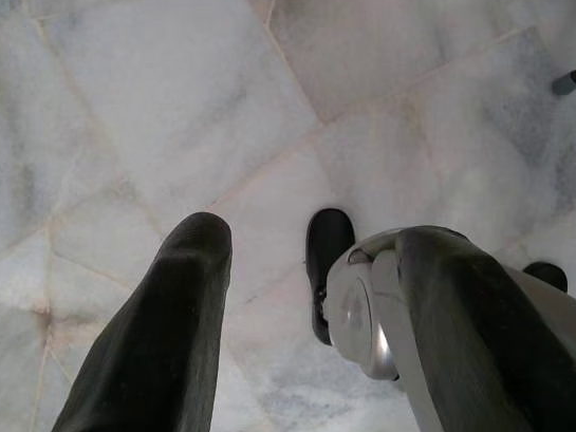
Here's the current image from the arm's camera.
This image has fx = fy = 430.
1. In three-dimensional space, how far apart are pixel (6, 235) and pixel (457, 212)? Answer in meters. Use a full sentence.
The estimated distance from pixel (457, 212) to pixel (6, 235) is 0.672 meters.
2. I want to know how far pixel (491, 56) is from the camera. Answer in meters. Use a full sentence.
The distance from the camera to pixel (491, 56) is 0.622 meters.
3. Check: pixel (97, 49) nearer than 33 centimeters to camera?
nope
